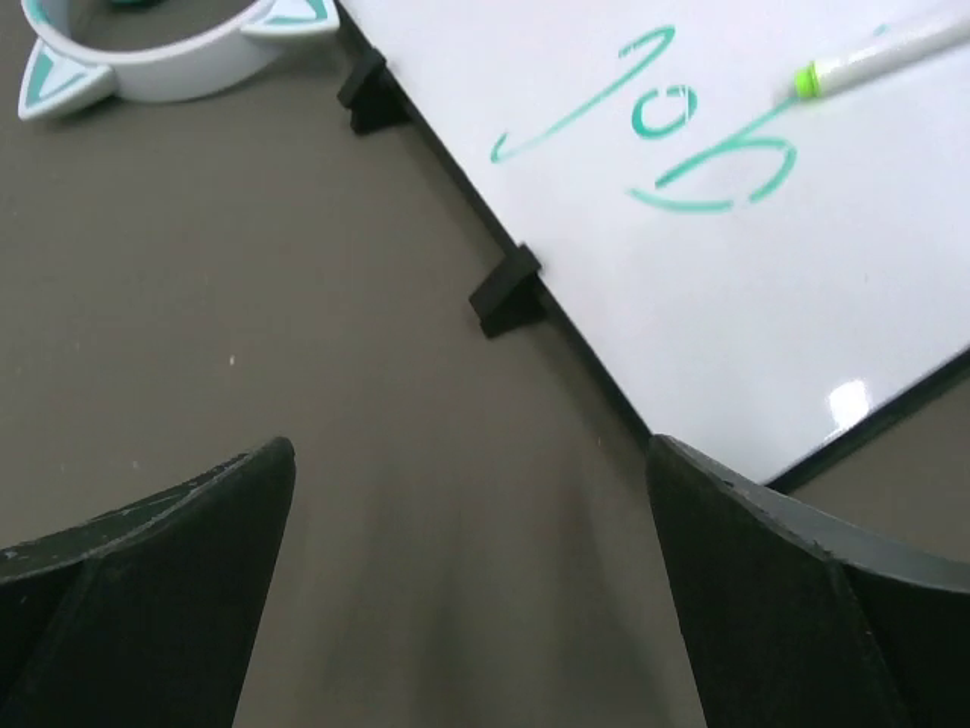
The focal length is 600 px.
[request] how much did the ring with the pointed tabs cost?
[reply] Can't tell from a photo
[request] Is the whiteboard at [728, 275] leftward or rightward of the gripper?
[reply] From what I can see, right.
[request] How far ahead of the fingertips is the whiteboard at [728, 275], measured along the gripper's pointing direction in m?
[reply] Something like 0.059 metres.
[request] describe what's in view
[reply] A white board with a dark edge lies at an angle on a brownish-grey surface, with green marks drawn on it and a white and green pen at the right. Two small black blocks sit along its left edge, and part of a white ring with teal-trimmed pointed tabs shows at top left. Two dark gripper fingers come in from the bottom corners.
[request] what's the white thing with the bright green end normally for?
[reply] Writing or drawing
